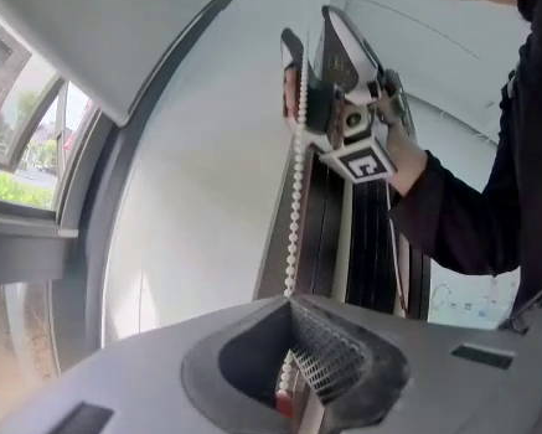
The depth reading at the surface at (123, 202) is 9.8 inches.
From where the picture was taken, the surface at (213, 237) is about 9.4 inches away.
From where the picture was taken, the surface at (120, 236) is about 9.5 inches away.
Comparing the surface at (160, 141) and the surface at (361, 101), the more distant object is the surface at (160, 141).
